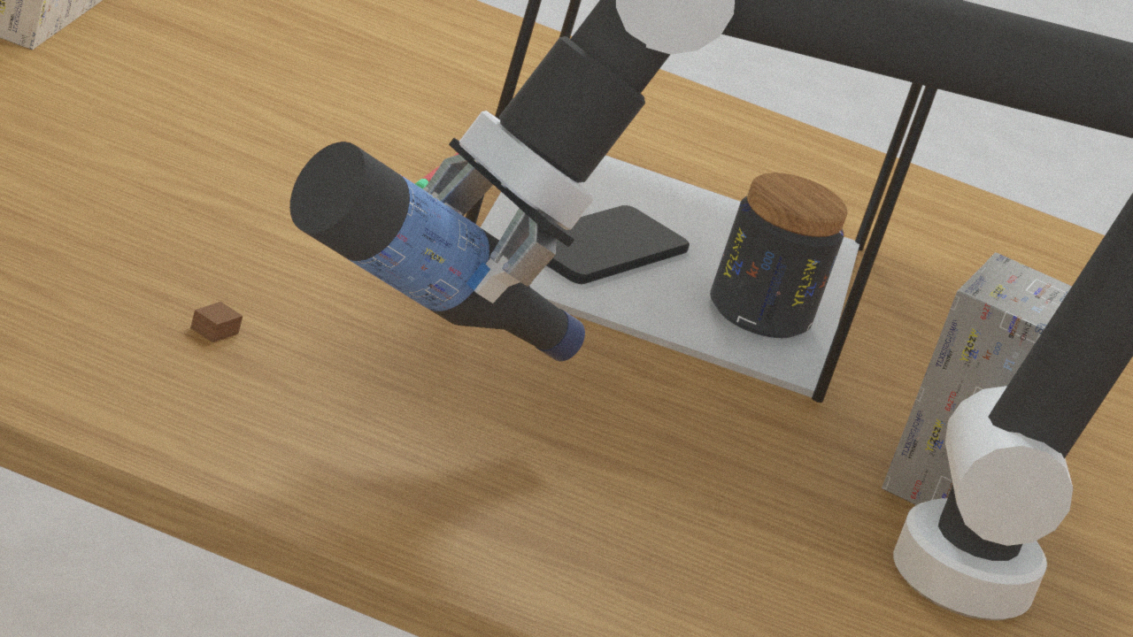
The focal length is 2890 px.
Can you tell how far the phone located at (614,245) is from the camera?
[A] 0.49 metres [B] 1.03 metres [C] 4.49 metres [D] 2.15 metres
D
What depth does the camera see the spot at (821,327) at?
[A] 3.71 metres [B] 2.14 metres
B
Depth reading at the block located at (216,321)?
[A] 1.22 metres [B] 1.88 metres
B
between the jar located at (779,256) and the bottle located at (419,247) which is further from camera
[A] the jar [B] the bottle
A
